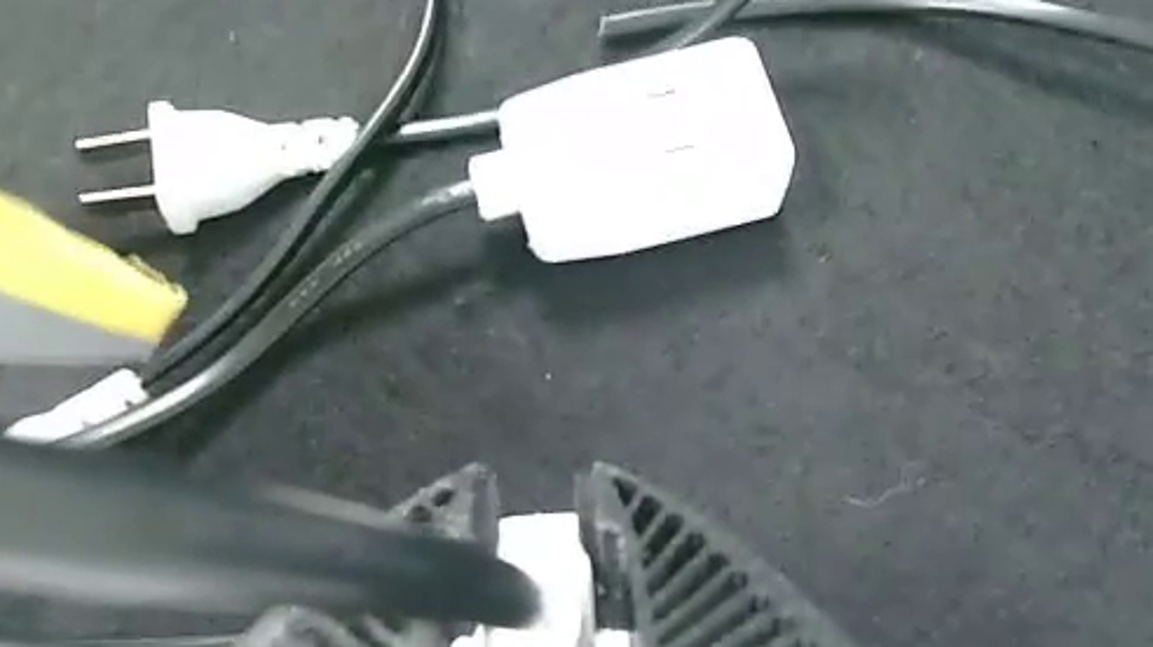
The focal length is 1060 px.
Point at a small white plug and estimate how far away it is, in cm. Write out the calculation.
Pixel: (214, 158)
Endpoints: (209, 217), (219, 112)
Span in pixels = sqrt((219 - 209)^2 + (217 - 112)^2) = 105 px
True span: about 2.0 cm
Distance = focal length * true span / span in pixels = 1060 * 2.0 / 105 = 20.2 cm
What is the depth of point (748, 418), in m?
0.192
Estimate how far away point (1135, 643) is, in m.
0.177
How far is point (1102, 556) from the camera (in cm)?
18.1
